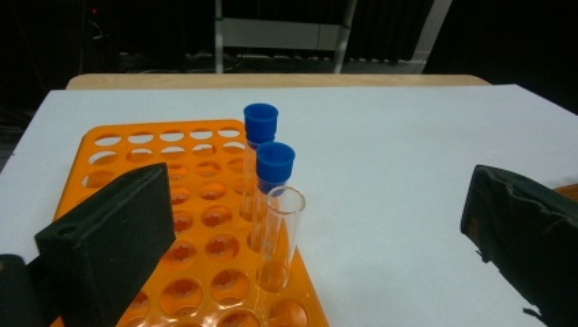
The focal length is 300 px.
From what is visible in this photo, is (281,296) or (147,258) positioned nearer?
(147,258)

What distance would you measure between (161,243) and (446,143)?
0.385m

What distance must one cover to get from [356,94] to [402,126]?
0.318 ft

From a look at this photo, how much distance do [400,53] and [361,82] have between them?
229.1 cm

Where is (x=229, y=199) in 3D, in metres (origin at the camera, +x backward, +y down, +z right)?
(-0.188, 0.023, -0.038)

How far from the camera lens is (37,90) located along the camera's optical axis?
3.760 feet

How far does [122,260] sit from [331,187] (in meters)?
0.233

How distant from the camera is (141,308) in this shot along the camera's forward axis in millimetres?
133

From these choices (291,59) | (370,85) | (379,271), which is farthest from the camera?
(291,59)

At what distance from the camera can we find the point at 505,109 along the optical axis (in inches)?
19.65

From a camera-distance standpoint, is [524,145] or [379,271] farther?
[524,145]

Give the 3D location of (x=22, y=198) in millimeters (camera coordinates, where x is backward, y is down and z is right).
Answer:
(-227, 26, -206)

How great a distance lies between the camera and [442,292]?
0.211 m

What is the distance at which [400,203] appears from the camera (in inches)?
10.97

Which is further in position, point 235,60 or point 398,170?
point 235,60

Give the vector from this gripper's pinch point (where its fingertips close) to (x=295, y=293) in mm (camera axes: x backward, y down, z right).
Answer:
(-32, 56, -7)

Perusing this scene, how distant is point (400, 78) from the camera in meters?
0.608

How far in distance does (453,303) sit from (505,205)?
17.3cm

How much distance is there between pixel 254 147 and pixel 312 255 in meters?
0.111

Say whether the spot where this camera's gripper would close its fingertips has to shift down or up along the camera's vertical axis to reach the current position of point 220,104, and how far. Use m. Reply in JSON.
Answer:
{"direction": "up", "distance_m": 0.084}

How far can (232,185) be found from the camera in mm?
200

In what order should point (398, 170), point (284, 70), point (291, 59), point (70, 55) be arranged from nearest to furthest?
point (398, 170) → point (70, 55) → point (284, 70) → point (291, 59)

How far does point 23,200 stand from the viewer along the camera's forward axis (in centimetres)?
22.5

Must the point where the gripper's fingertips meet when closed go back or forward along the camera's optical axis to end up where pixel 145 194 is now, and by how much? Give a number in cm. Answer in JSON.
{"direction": "back", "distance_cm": 4.0}

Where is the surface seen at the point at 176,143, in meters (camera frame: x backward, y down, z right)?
(-0.228, -0.016, -0.087)

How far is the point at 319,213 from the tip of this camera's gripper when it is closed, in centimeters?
14.7

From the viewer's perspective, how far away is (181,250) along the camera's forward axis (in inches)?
6.31
